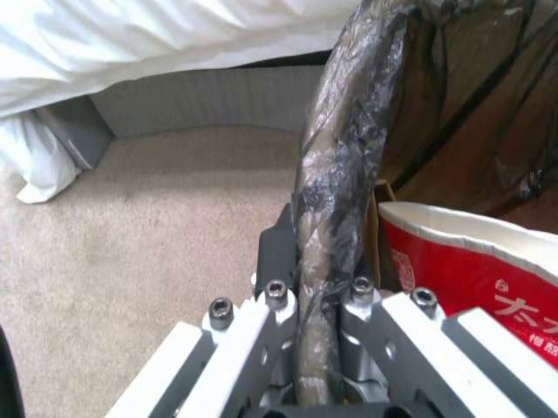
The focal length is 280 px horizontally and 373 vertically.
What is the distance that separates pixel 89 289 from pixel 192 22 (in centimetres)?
47.3

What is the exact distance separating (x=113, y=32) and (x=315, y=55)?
36.3 centimetres

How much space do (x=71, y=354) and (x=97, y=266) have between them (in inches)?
5.69

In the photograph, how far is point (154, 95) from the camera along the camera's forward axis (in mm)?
733

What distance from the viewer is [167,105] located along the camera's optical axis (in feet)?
2.471

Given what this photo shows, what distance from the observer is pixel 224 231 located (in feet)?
2.093

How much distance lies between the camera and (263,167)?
0.711 m

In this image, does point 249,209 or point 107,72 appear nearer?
point 107,72

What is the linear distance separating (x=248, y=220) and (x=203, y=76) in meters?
0.286

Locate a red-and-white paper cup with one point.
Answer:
(465,260)

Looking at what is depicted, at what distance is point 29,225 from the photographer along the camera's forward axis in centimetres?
71.3

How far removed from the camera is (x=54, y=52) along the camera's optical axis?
19.58 inches

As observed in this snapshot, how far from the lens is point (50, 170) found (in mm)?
704

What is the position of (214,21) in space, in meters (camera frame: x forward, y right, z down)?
(0.444, -0.098, -0.223)

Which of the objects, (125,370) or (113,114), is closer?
(125,370)

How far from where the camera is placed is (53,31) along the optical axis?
18.44 inches

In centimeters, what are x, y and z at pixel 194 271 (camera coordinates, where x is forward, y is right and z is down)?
(60.1, -17.6, 9.7)

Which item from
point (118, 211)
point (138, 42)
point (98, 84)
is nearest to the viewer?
point (138, 42)
